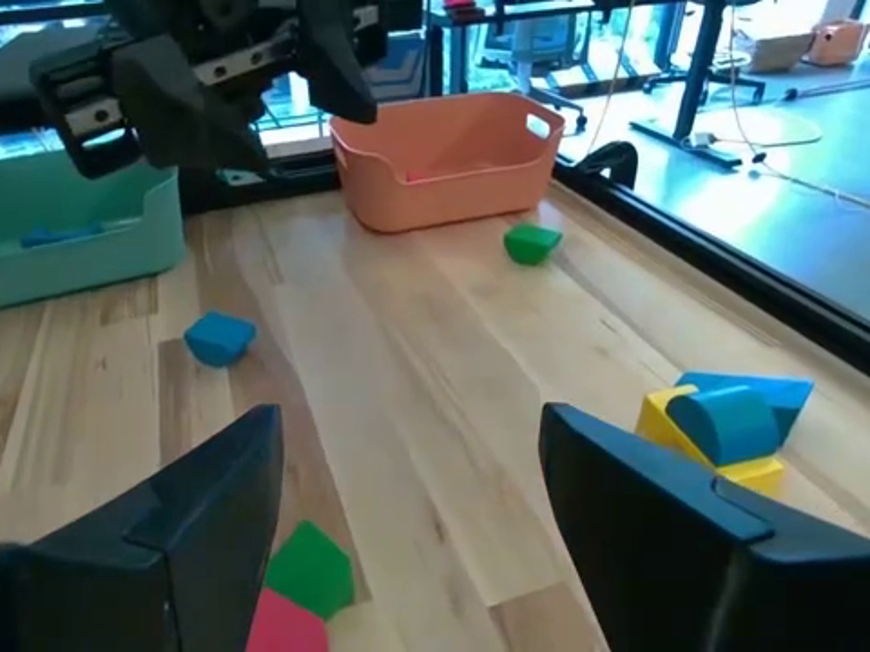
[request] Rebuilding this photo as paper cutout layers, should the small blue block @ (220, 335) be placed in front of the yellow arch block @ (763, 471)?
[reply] no
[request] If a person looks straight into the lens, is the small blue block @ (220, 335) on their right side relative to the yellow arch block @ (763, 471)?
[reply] yes
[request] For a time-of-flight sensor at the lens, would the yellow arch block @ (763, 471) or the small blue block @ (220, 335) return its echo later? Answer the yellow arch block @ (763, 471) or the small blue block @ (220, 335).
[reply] the small blue block
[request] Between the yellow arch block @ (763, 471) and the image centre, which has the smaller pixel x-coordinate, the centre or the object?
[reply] the centre
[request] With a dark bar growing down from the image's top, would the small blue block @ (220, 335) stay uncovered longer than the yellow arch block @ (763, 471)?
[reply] no
